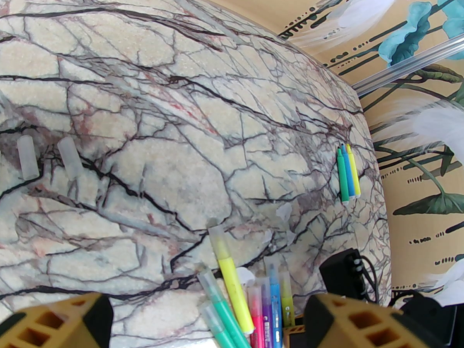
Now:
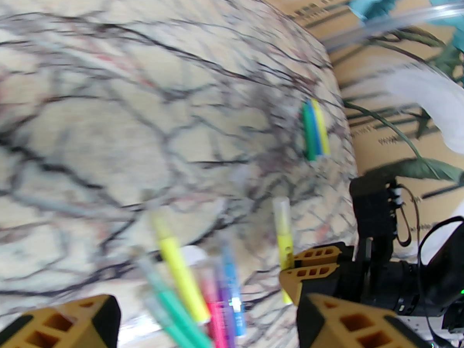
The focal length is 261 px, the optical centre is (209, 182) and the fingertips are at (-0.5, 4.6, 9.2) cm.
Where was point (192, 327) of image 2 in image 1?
[239, 335]
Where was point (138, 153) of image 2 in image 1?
[205, 188]
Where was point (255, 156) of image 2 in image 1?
[297, 195]
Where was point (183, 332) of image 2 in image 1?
[231, 339]
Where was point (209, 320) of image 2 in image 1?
[253, 332]
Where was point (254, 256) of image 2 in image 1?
[293, 281]
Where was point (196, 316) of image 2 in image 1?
[243, 327]
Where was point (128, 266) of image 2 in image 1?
[191, 279]
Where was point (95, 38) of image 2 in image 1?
[167, 88]
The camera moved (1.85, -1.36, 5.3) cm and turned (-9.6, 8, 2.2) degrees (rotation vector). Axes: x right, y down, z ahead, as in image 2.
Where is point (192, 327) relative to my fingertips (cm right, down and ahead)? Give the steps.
Same point in image 1: (239, 335)
Lens distortion: too large to triangulate
Depth ≈ 21.4 cm
Right of the camera ≈ -1.6 cm
Down from the camera ≈ 13.6 cm
Offset = (right, down, depth) − fingertips = (-1.6, 13.6, 21.4) − (-0.5, 4.6, 9.2) = (-1.1, 9.0, 12.2) cm
Would the fingertips close on that exact spot? no
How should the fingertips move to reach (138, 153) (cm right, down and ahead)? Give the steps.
Same point in image 1: (205, 188)
Lens distortion: small, but there's too little parallax to triangulate reliably
Depth ≈ 22.0 cm
Right of the camera ≈ -6.2 cm
Down from the camera ≈ -2.5 cm
Offset = (right, down, depth) − fingertips = (-6.2, -2.5, 22.0) − (-0.5, 4.6, 9.2) = (-5.7, -7.1, 12.8) cm
Would the fingertips close on that exact spot? no
